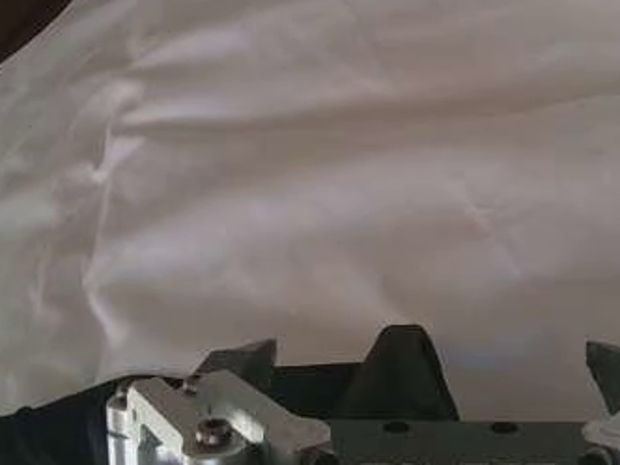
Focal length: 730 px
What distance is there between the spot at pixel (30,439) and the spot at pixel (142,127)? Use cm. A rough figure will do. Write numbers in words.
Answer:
Twenty-seven centimetres
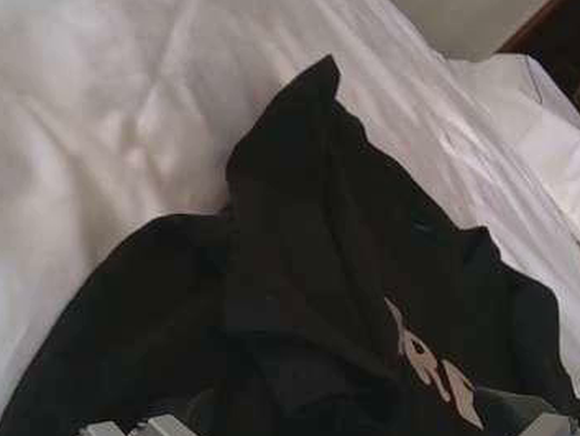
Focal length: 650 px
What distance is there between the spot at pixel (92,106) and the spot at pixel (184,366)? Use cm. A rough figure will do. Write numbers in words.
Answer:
Fifteen centimetres
